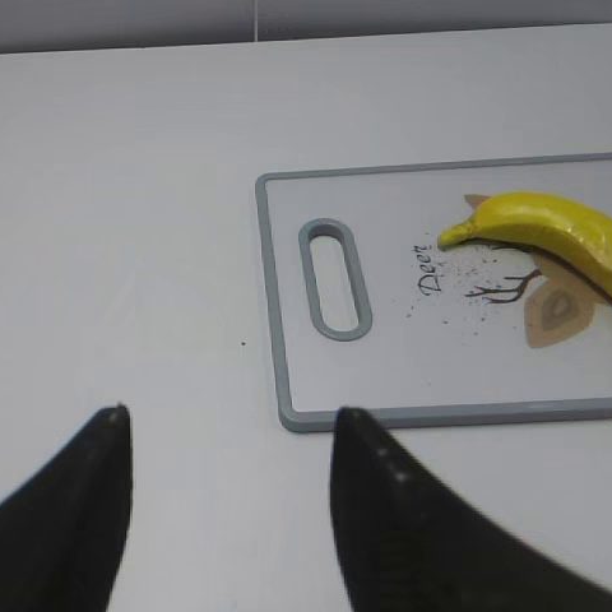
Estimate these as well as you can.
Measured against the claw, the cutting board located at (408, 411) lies right.
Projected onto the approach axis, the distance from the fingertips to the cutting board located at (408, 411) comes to 0.22m.
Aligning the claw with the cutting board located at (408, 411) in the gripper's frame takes 0.11m right and 0.13m down.
